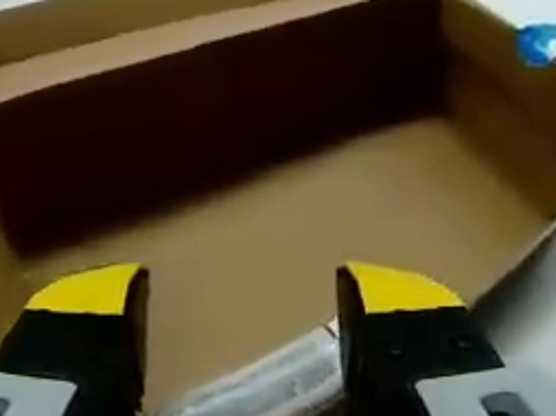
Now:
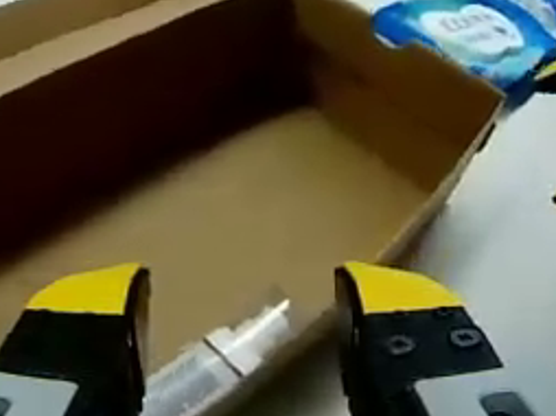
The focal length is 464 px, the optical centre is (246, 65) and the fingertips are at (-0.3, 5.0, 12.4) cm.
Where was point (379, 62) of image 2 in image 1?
[523, 78]
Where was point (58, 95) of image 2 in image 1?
[198, 68]
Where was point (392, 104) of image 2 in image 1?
[530, 121]
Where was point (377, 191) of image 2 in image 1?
[500, 207]
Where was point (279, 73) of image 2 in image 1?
[415, 79]
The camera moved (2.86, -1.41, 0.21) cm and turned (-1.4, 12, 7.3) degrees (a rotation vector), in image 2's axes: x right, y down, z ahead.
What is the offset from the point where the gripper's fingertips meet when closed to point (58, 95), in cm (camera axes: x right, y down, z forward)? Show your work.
In image 1: (198, 68)
Lens distortion: too large to triangulate
Depth by eye: about 20.9 cm
Right of the camera: about -9.0 cm
Down from the camera: about 1.4 cm
Offset = (right, down, depth) - fingertips = (-9.0, 1.4, 20.9) - (-0.3, 5.0, 12.4) = (-8.7, -3.6, 8.5) cm
Between the fingers? no
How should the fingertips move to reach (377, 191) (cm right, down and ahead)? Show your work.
In image 1: (500, 207)
Lens distortion: too large to triangulate
Depth by eye: about 26.6 cm
Right of the camera: about 7.9 cm
Down from the camera: about 7.6 cm
Offset = (right, down, depth) - fingertips = (7.9, 7.6, 26.6) - (-0.3, 5.0, 12.4) = (8.2, 2.6, 14.2) cm
Between the fingers? no
